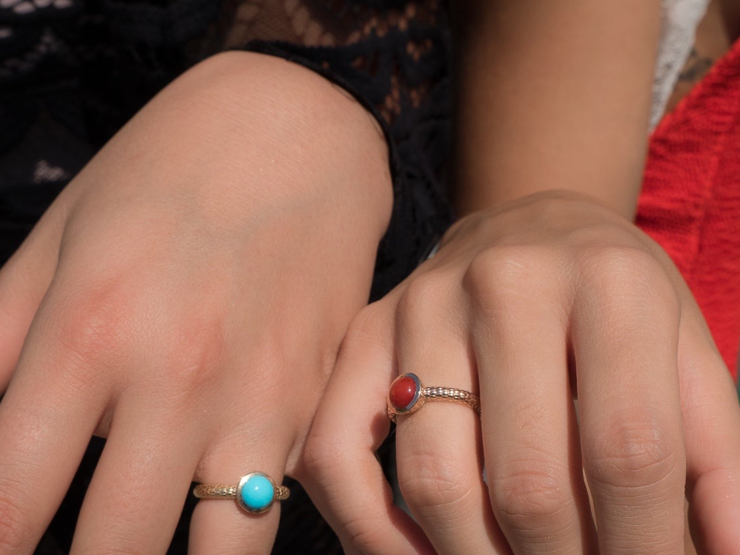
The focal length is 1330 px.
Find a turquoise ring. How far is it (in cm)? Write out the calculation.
Pixel: (246, 492)
Edge pixels: (191, 492), (290, 492)
Size in pixels = 290 - 191 = 99 px
Physical size ≈ 2.0 cm
Depth = focal length · physical size / size in pixels = 1330 · 2.0 / 99 = 26.9 cm
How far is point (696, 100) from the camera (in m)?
0.392
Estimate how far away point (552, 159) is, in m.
0.335
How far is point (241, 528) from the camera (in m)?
0.272
